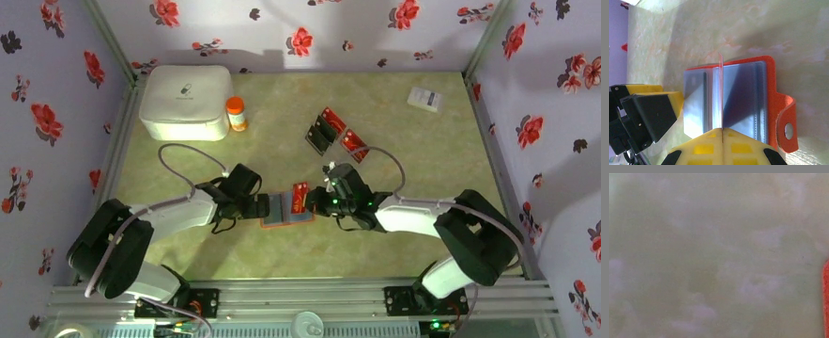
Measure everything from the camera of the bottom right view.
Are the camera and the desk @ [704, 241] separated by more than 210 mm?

Nope

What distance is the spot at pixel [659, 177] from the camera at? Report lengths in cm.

9.5

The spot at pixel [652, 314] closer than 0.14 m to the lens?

Yep

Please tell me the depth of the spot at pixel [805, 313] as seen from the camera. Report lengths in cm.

9.9

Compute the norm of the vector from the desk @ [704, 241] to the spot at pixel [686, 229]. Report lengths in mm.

7

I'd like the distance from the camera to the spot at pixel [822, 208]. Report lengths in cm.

10.0

